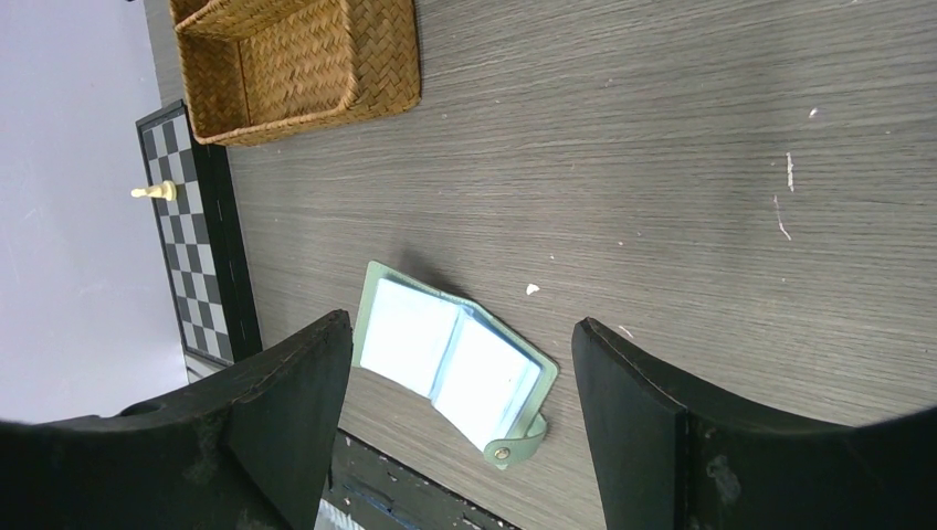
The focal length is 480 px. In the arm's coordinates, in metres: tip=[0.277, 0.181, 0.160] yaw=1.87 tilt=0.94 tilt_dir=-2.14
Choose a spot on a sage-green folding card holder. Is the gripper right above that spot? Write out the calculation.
Sage-green folding card holder: pixel (508, 449)
Spot straight below the gripper: (646, 253)
Gap right in the picture: about -0.069 m
Gap up in the picture: about -0.137 m
Picture right, in the arm's axes = (cos(yaw), sin(yaw)) = (cos(1.87), sin(1.87)) = (-0.295, 0.956)
Picture up, in the arm's axes = (-sin(yaw), cos(yaw)) = (-0.956, -0.295)
Move = gap right * picture right + gap up * picture up = -0.069 * (-0.295, 0.956) + (-0.137) * (-0.956, -0.295) = (0.151, -0.026) m
New position = tip + move = (0.277, 0.181) + (0.151, -0.026) = (0.428, 0.155) m
Length of the move = sqrt(0.151^2 + (-0.026)^2) = 0.153 m
Lined up (within 0.02 m)? 0.153 >= 0.02, so no
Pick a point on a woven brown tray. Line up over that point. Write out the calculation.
Woven brown tray: pixel (301, 65)
Spot straight below the gripper: (646, 253)
Gap right in the picture: about -0.308 m
Gap up in the picture: about 0.128 m
Picture right, in the arm's axes = (cos(yaw), sin(yaw)) = (cos(1.87), sin(1.87)) = (-0.295, 0.956)
Picture up, in the arm's axes = (-sin(yaw), cos(yaw)) = (-0.956, -0.295)
Move = gap right * picture right + gap up * picture up = -0.308 * (-0.295, 0.956) + 0.128 * (-0.956, -0.295) = (-0.032, -0.332) m
New position = tip + move = (0.277, 0.181) + (-0.032, -0.332) = (0.245, -0.151) m
Length of the move = sqrt((-0.032)^2 + (-0.332)^2) = 0.334 m
Lined up to begin with (within 0.02 m)? 0.334 >= 0.02, so no
